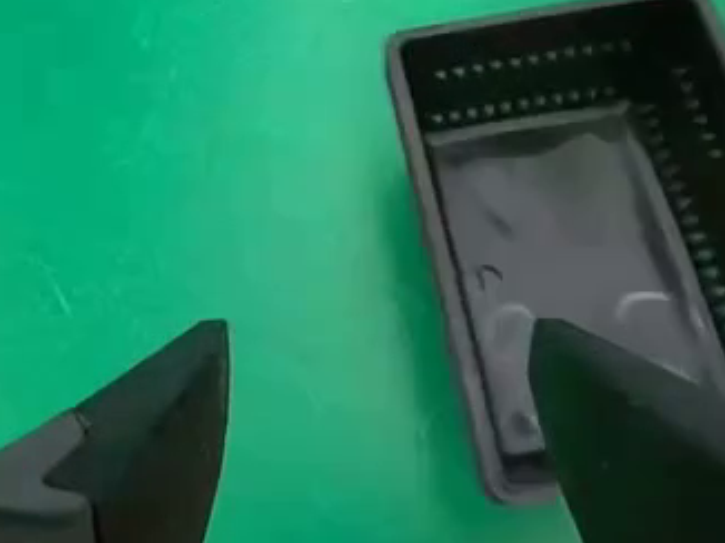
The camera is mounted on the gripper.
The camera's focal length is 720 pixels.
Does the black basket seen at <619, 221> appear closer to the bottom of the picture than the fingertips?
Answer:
No.
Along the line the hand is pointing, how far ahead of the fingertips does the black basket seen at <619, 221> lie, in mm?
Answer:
Around 170 millimetres to go.
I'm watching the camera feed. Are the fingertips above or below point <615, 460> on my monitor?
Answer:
In the picture, the fingertips are above point <615, 460>.
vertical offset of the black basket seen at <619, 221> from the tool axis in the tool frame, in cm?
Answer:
It's 4 centimetres down in the gripper's frame.
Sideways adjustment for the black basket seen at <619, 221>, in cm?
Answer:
11 centimetres to the right, more or less.
